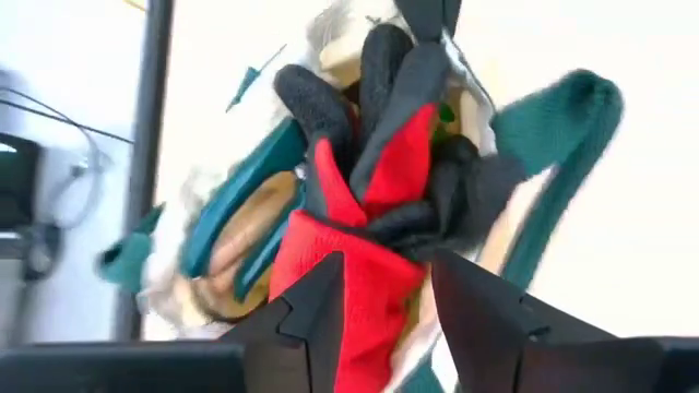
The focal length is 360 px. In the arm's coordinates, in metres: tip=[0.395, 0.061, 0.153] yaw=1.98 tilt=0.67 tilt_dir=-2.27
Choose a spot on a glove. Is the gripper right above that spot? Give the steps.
Glove: pixel (367, 173)
Where the gripper would land: (398, 264)
Gap right in the image ≈ -0.010 m
Gap up in the image ≈ 0.035 m
Image right, in the arm's axes = (cos(yaw), sin(yaw)) = (cos(1.98), sin(1.98)) = (-0.398, 0.917)
Image up, in the arm's axes = (-sin(yaw), cos(yaw)) = (-0.917, -0.398)
Move = gap right × image right + gap up × image up = -0.010 × (-0.398, 0.917) + 0.035 × (-0.917, -0.398) = (-0.028, -0.023) m
New position = tip + move = (0.395, 0.061) + (-0.028, -0.023) = (0.367, 0.038) m
Distance to move = √((-0.028)² + (-0.023)²) = 0.036 m
Lined up (within 0.02 m)? 0.036 ≥ 0.02, so no
